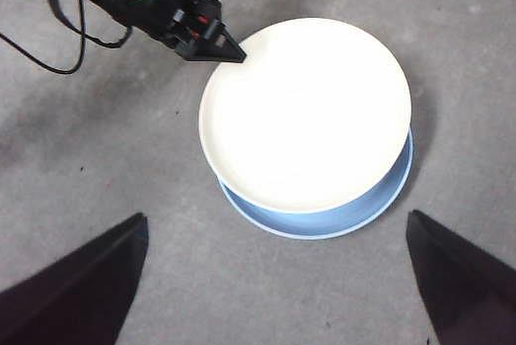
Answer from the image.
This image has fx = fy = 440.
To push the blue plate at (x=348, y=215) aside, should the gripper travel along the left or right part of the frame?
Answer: right
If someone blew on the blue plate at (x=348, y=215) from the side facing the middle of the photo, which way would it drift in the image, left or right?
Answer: right
